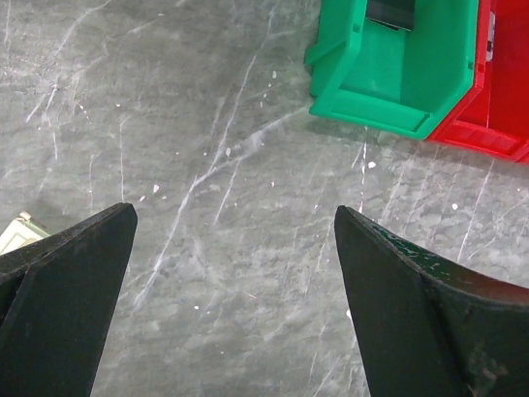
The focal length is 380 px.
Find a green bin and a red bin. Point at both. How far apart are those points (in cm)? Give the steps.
Green bin: at (387, 77), depth ≈ 37.8 cm
Red bin: at (507, 118), depth ≈ 39.3 cm
Difference in the image plane ≈ 13.8 cm
Depth difference = 39.3 - 37.8 = 1.5 cm
Straight-line distance = √(difference in the image plane² + depth difference²) = √(13.8² + 1.5²) = 13.9 cm
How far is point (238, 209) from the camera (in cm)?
32.3
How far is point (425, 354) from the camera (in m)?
0.081
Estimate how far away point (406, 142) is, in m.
0.384
